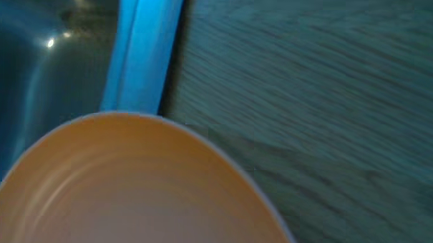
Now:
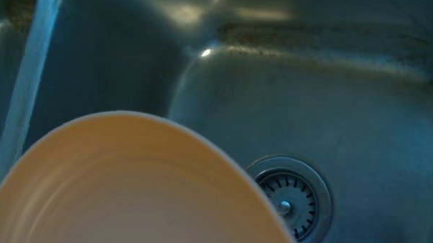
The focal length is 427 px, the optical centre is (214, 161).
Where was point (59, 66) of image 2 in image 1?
out of view
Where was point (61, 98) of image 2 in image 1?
out of view
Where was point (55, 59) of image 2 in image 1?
out of view
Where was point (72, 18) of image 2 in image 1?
out of view
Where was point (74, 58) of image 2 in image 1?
out of view
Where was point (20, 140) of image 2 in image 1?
out of view
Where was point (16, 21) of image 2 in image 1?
out of view
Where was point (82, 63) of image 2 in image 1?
out of view
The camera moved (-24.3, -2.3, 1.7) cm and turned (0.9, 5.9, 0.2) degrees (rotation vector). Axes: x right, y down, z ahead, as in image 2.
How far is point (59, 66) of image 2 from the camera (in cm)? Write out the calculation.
In image 1: out of view, so can't triangulate
Depth by eye ≈ 43.5 cm
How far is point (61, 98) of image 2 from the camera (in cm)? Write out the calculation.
In image 1: out of view, so can't triangulate
Depth by eye ≈ 44.5 cm
